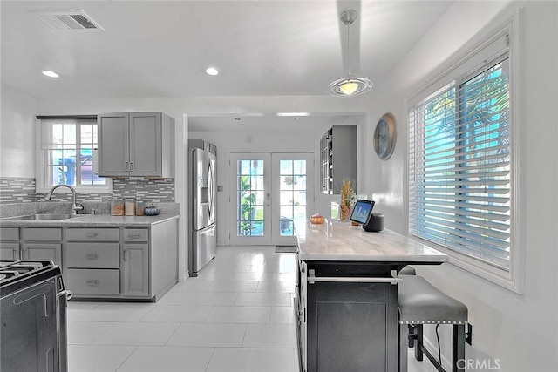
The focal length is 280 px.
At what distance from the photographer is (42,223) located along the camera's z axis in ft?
9.98

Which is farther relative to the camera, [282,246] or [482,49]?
[282,246]

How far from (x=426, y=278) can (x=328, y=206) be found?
3491 millimetres

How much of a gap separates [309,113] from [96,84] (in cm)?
260

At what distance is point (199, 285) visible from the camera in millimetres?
3629

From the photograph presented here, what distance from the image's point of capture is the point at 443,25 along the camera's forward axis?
77.6 inches

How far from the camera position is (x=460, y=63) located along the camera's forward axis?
176 cm

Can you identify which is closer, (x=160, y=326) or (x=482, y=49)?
(x=482, y=49)

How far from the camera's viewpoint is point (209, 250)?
463cm

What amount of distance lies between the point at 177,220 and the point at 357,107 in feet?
9.29

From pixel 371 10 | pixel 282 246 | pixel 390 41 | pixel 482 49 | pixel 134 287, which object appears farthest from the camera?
pixel 282 246

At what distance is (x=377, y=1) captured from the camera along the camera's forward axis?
179 cm

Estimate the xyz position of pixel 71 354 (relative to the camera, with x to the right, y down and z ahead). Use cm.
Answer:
(-159, 129, 215)

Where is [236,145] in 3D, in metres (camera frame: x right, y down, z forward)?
(-0.90, -0.85, 5.94)

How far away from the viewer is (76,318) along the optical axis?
107 inches

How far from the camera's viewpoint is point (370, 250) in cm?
156

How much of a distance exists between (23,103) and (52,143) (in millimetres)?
568

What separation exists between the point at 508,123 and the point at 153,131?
340cm

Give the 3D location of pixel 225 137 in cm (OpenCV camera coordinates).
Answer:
(-114, -104, 595)

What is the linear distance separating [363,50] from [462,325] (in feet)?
7.18

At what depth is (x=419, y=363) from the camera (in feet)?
6.63

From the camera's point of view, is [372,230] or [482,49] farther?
[372,230]

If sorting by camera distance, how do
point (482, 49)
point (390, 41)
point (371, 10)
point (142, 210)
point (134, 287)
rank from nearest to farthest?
point (482, 49) < point (371, 10) < point (390, 41) < point (134, 287) < point (142, 210)
